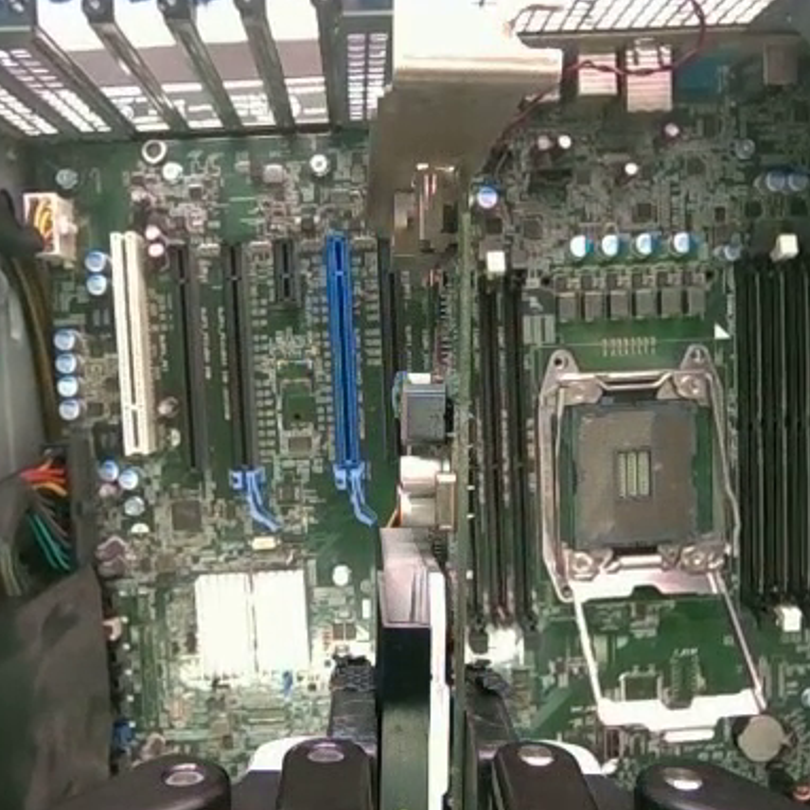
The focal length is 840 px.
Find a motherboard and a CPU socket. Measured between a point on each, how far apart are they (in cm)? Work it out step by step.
Motherboard: pixel (628, 321), depth: about 33.6 cm
CPU socket: pixel (635, 459), depth: about 33.9 cm
Offset in the image plane: about 5.6 cm
Depth offset = 33.9 - 33.6 = 0.3 cm
Straight-line distance = sqrt(offset in the image plane^2 + depth offset^2) = sqrt(5.6^2 + 0.3^2) = 5.6 cm
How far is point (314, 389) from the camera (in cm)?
33.6
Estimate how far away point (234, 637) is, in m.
0.338
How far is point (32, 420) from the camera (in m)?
0.323
